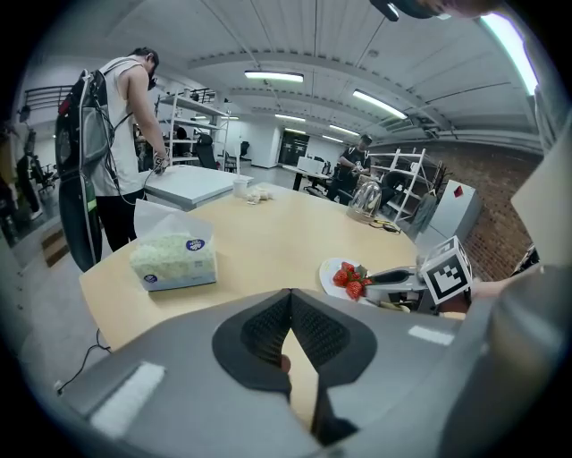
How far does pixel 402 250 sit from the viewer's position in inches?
19.07

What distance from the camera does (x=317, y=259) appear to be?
332 millimetres

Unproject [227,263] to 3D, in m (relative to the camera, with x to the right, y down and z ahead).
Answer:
(-0.125, 0.079, 0.258)

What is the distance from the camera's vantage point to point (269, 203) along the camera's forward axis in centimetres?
59.4

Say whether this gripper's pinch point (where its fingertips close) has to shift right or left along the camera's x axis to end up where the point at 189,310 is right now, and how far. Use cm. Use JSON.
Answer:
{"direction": "left", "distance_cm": 15.6}

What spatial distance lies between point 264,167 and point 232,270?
5.82 meters

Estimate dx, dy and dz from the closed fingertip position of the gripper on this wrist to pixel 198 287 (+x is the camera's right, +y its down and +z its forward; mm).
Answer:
(-161, 54, 84)

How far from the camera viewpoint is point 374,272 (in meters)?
0.33

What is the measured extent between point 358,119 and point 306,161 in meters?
3.02

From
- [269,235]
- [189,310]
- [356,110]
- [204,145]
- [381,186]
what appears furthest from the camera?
[356,110]

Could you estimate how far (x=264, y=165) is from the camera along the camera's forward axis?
543.7 centimetres

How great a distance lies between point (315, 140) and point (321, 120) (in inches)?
32.87

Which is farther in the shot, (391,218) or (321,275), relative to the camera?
(391,218)

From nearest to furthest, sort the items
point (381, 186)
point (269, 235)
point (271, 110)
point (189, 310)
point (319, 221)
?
point (189, 310) < point (269, 235) < point (319, 221) < point (381, 186) < point (271, 110)

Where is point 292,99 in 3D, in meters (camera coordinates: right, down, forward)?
(0.131, -3.647, 3.071)

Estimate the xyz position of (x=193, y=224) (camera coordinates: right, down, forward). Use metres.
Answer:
(-0.134, 0.000, 0.168)

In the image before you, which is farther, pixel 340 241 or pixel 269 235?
pixel 340 241

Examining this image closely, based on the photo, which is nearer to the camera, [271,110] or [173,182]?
[173,182]

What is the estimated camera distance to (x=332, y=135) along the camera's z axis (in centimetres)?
452.7

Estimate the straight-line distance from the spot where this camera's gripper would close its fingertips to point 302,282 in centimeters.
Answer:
16.4

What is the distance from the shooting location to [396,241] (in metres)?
0.55

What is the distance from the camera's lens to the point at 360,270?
0.906 ft

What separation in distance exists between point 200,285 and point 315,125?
230.94 inches

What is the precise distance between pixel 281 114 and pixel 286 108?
35.5 centimetres

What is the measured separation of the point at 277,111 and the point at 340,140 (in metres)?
2.72

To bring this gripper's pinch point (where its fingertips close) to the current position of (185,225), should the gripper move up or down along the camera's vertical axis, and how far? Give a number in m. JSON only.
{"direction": "up", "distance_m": 0.052}

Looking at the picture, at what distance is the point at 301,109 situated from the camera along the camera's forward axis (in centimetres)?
388.3
